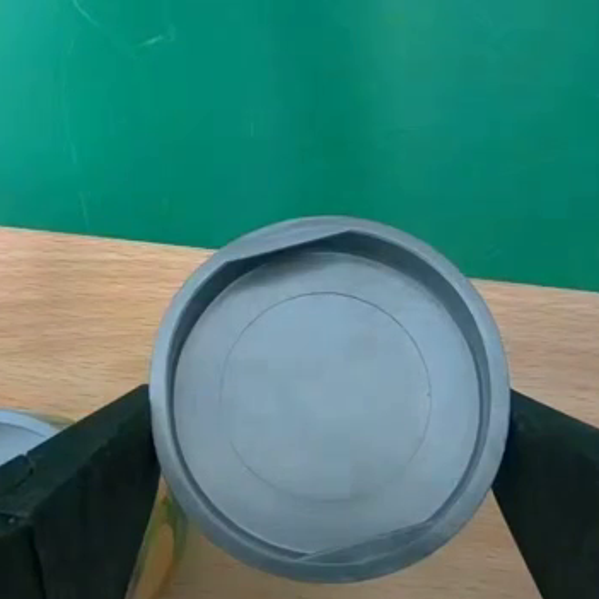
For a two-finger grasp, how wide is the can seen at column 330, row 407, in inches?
2 inches
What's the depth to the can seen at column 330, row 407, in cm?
10 centimetres
